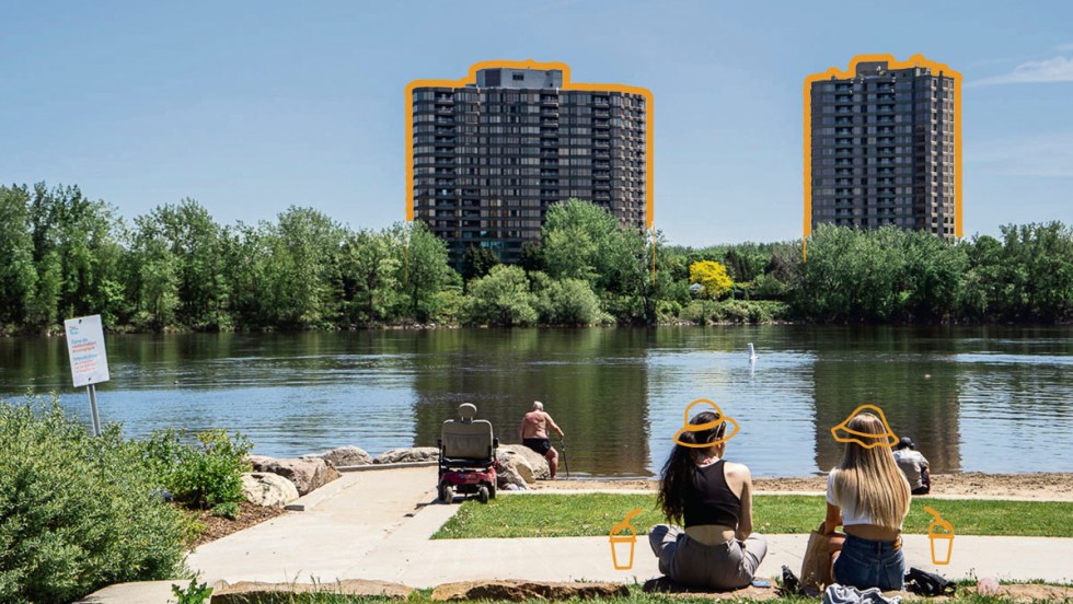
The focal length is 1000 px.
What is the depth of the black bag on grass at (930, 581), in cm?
764.5
